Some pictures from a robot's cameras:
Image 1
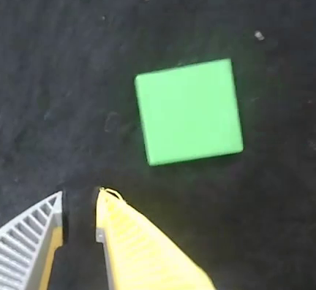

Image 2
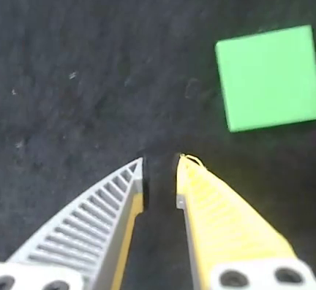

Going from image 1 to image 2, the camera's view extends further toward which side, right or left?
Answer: left
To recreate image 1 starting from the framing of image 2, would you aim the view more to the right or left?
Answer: right
